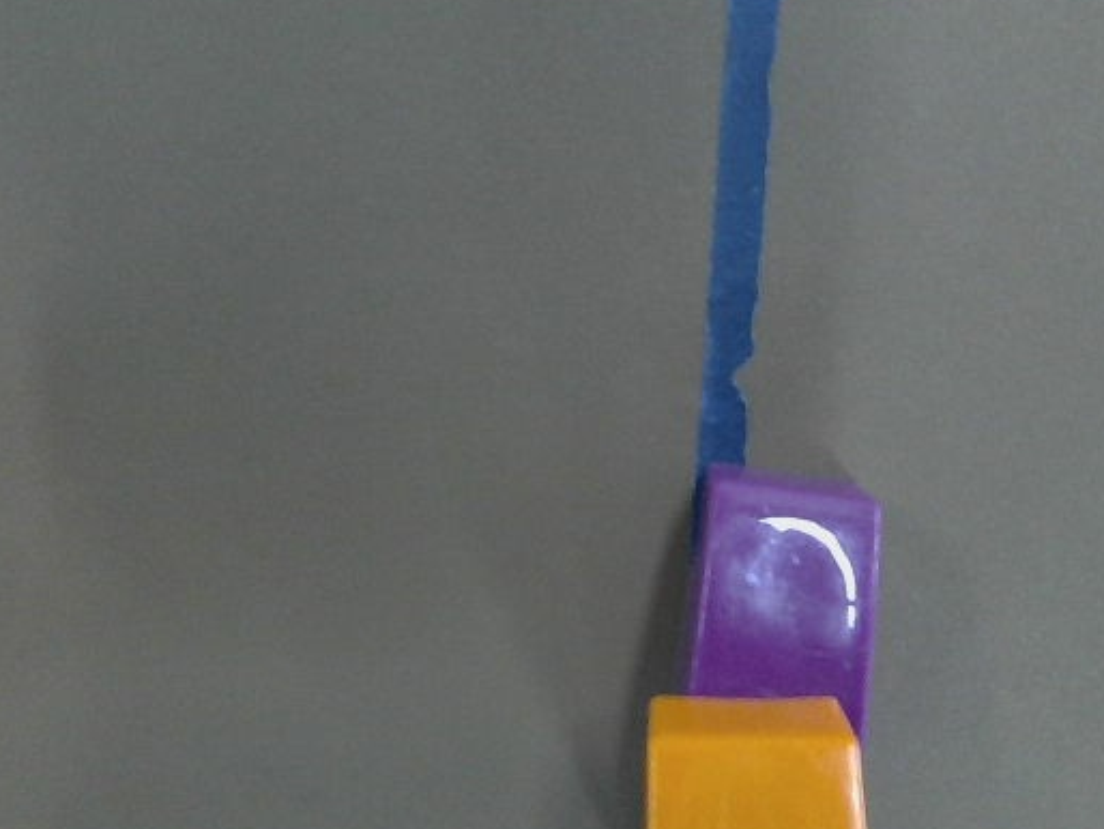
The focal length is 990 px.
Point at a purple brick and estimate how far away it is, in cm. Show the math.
Location: (785, 613)
Endpoints: (696, 591), (874, 608)
Apparent size = √((874 - 696)² + (608 - 591)²) = 179 px
True size ≈ 3.1 cm
Distance from the camera = focal length · true size / apparent size = 990 · 3.1 / 179 = 17.1 cm
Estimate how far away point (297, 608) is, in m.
0.198
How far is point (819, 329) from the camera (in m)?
0.193
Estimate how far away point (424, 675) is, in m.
0.200
